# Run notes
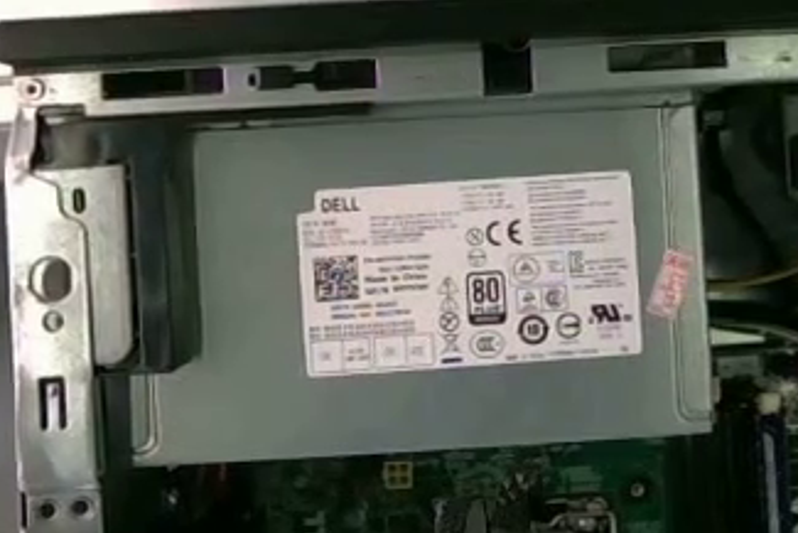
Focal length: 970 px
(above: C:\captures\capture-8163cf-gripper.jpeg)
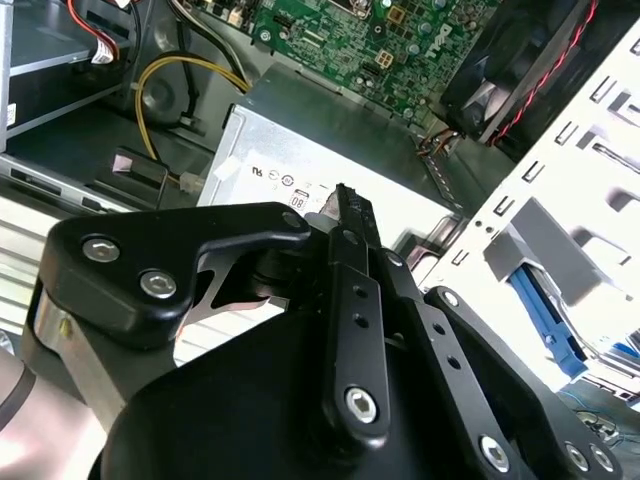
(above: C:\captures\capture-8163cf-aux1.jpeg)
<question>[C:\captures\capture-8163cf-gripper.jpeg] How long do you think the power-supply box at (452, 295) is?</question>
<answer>Roughly 113 mm.</answer>
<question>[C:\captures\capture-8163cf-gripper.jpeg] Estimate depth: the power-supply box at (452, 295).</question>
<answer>Roughly 222 mm.</answer>
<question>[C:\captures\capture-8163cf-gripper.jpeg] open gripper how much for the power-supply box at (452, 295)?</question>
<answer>Roughly 76 mm.</answer>
